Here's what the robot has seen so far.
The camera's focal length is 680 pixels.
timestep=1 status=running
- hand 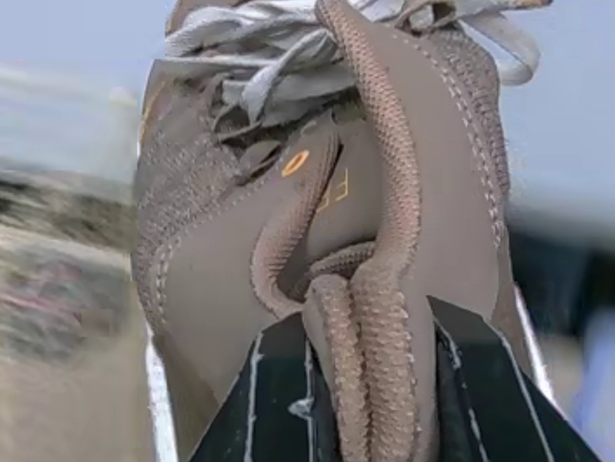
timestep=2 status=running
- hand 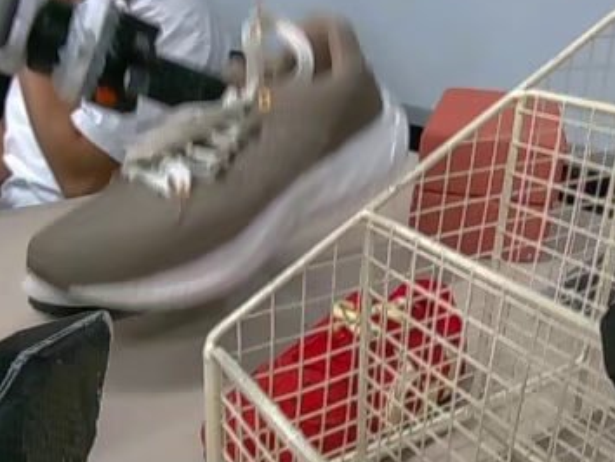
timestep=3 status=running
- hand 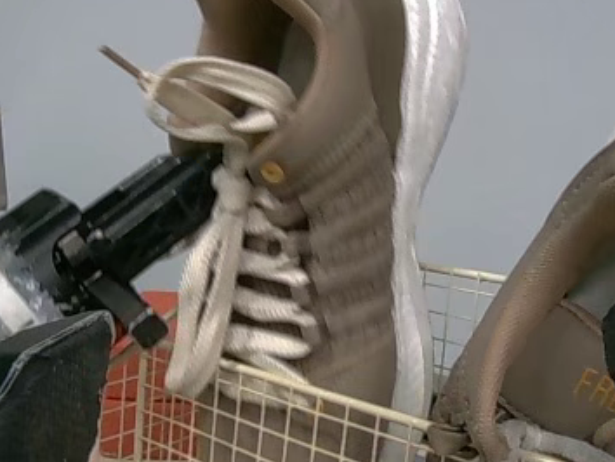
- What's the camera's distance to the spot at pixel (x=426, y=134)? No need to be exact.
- 23 cm
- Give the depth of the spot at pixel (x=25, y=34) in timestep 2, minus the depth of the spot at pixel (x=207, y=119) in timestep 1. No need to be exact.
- 24 cm
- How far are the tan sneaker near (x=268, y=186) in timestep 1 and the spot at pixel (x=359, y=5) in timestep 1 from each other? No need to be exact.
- 4 cm
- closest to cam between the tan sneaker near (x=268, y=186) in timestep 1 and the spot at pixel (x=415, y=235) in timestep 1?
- the spot at pixel (x=415, y=235) in timestep 1
